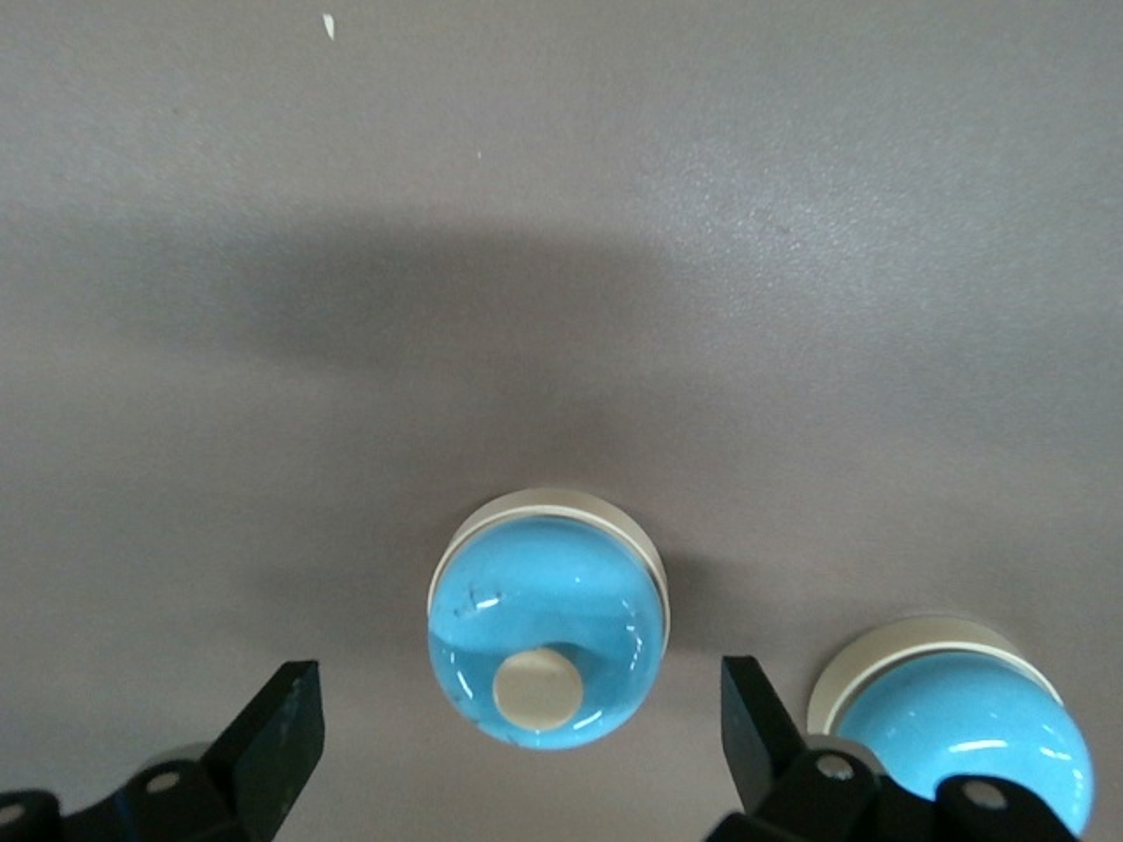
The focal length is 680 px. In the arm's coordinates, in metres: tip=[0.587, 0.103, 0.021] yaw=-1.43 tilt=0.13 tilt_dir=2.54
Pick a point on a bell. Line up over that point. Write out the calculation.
Bell: pixel (546, 641)
Spot straight below the gripper: (520, 670)
Offset right in the picture ≈ 0.008 m
Offset up in the picture ≈ 0.014 m
Picture right, in the arm's axes = (cos(yaw), sin(yaw)) = (cos(-1.43), sin(-1.43)) = (0.140, -0.990)
Picture up, in the arm's axes = (-sin(yaw), cos(yaw)) = (0.990, 0.140)
Move = offset right * picture right + offset up * picture up = 0.008 * (0.140, -0.990) + 0.014 * (0.990, 0.140) = (0.015, -0.006) m
Goal = tip + move = (0.587, 0.103) + (0.015, -0.006) = (0.602, 0.097) m
Distance to move = sqrt(0.015^2 + (-0.006)^2) = 0.016 m
Lined up before the move (within 0.02 m)? 0.016 < 0.02, so yes
